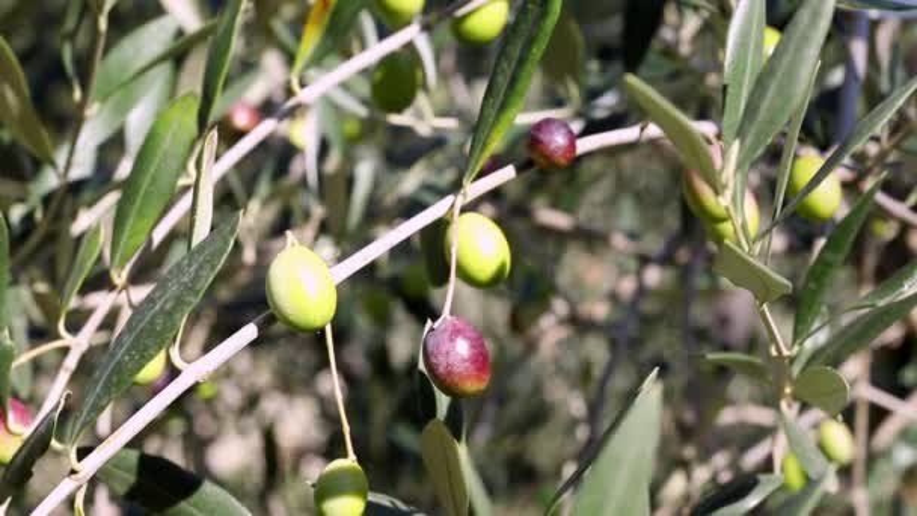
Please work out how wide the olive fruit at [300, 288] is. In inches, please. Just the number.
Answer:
0.6
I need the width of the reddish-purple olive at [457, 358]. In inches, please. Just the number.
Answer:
0.6
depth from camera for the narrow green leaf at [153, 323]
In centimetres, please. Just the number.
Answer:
44.0
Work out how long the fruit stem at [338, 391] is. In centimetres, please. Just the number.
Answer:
3.1
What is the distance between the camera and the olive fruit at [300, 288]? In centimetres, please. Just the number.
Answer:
43.4
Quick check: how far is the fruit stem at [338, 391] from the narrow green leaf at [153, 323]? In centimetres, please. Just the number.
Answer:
4.4
